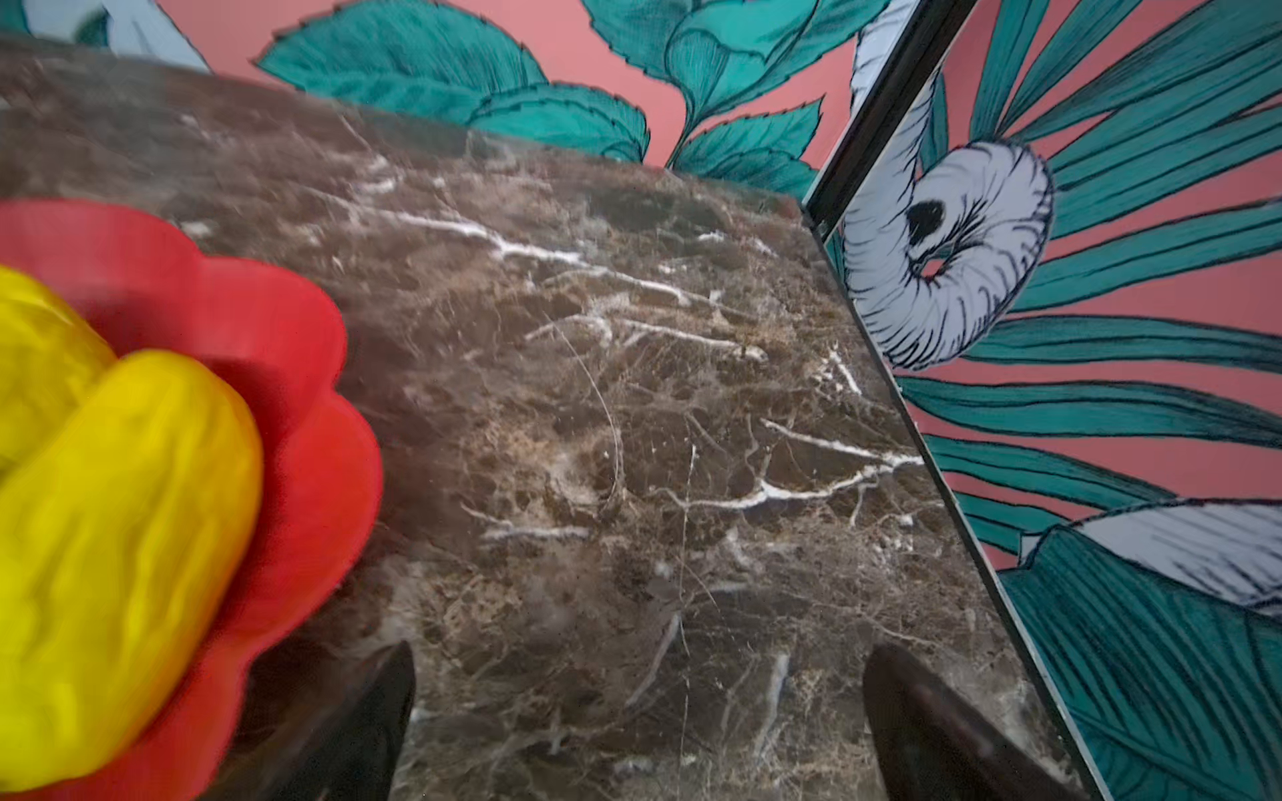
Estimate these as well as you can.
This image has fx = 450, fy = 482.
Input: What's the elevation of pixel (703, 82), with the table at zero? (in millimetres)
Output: About 73mm
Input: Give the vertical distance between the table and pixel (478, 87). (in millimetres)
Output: About 30mm
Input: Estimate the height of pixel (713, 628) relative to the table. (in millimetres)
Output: About 0mm
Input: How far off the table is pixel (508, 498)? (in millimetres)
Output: About 0mm
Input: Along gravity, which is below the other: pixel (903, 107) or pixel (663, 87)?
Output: Pixel (663, 87)
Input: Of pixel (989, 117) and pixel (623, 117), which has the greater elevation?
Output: Pixel (989, 117)
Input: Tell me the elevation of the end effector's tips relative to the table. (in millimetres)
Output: About 102mm
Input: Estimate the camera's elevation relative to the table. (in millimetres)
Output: About 205mm
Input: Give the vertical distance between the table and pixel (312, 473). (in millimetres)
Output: About 35mm
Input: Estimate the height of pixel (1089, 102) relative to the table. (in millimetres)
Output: About 160mm
